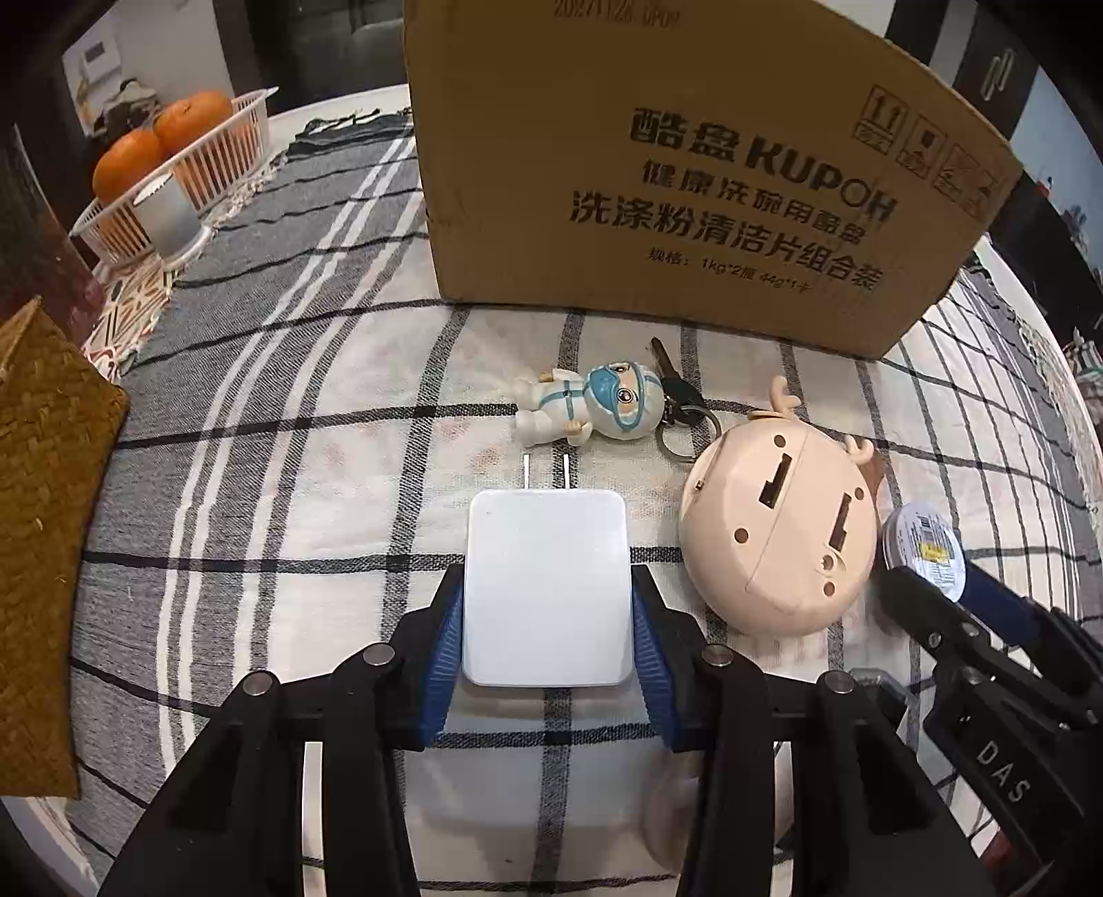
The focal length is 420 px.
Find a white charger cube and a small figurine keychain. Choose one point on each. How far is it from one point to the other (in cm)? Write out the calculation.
White charger cube: pixel (549, 565), depth ≈ 10.6 cm
Small figurine keychain: pixel (618, 400), depth ≈ 13.0 cm
Offset in the image plane ≈ 5.1 cm
Depth offset = 13.0 - 10.6 = 2.4 cm
Straight-line distance = sqrt(offset in the image plane^2 + depth offset^2) = sqrt(5.1^2 + 2.4^2) = 5.6 cm
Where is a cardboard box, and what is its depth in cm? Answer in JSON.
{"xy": [760, 166], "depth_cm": 9.4}
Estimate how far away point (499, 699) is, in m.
0.11
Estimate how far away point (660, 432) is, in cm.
15.1
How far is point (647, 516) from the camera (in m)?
0.14
